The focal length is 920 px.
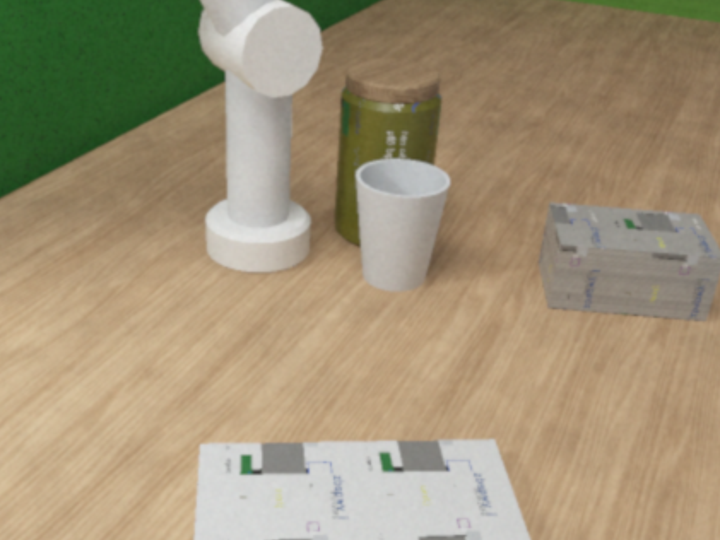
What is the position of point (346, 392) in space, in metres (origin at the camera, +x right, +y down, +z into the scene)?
(-0.009, 0.084, 0.628)

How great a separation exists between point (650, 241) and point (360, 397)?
0.270 meters

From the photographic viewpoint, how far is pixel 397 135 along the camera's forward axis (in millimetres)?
753

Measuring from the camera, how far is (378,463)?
547 mm

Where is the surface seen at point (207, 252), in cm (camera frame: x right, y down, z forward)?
(-13.0, -1.5, 78.1)

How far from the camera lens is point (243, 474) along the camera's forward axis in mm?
531

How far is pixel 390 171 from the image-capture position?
0.763 meters

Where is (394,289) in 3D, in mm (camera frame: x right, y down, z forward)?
(28, 16, 750)

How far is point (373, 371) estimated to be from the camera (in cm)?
65.1

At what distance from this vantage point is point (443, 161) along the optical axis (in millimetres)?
1000

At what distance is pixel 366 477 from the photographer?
536 mm

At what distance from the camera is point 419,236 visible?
2.375 feet

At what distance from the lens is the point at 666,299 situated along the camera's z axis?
28.81 inches
